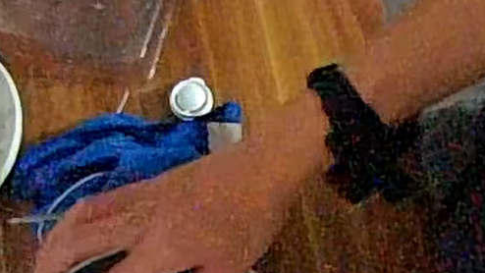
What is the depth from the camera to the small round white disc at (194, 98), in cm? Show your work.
Edges: (168, 99), (214, 99)
Actual span parallel to the image plane ≈ 4.6 cm
Span in the image = 214 - 168 = 46 px
Focal length ≈ 740 px
Depth = focal length × actual span / span in the image = 740 × 4.6 / 46 = 74.0 cm
